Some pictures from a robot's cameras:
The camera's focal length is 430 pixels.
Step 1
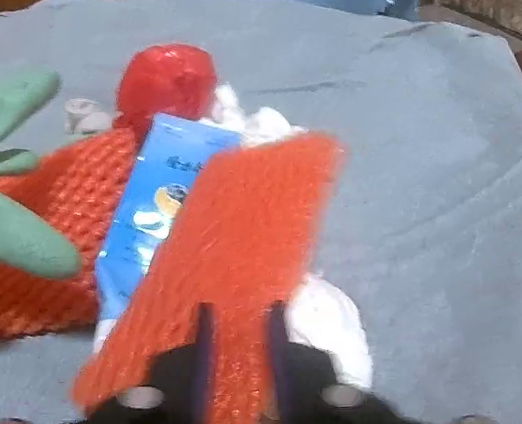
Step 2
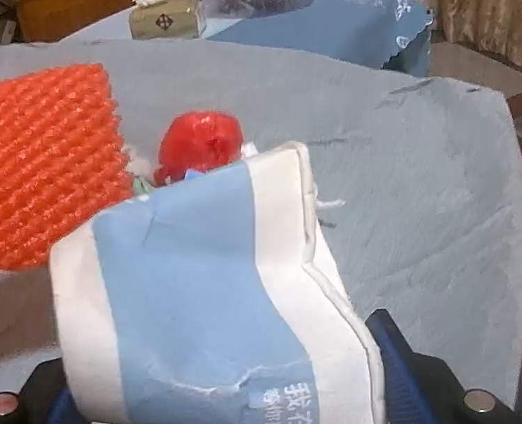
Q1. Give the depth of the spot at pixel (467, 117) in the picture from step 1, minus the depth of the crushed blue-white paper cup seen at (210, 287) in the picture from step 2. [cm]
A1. 18.5 cm

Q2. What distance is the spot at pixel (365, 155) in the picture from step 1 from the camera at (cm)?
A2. around 26.1 cm

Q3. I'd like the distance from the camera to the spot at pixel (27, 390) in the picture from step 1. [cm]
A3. around 16.4 cm

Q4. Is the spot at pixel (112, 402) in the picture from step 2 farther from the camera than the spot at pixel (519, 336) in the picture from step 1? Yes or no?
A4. no

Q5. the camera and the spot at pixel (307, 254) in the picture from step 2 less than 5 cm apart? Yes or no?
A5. no

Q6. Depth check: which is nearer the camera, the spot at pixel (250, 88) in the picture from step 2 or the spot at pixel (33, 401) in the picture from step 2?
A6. the spot at pixel (33, 401) in the picture from step 2

